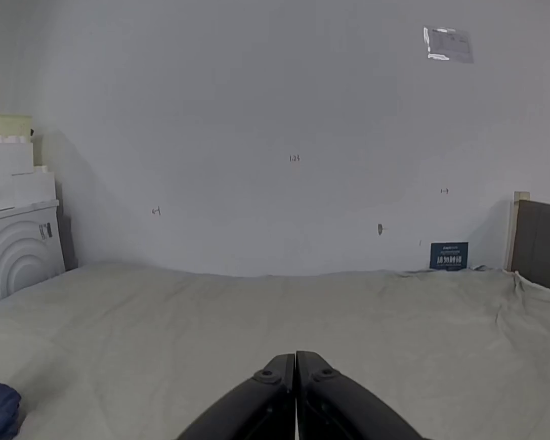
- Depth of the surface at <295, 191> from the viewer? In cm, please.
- Roughly 113.9 cm from the viewpoint.
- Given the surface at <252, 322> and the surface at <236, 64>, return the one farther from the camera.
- The surface at <236, 64>.
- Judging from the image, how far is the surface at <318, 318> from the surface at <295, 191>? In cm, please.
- My estimate is 54.8 cm.
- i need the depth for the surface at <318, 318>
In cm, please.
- Its depth is about 74.9 cm.
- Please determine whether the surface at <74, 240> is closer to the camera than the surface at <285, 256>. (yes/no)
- no
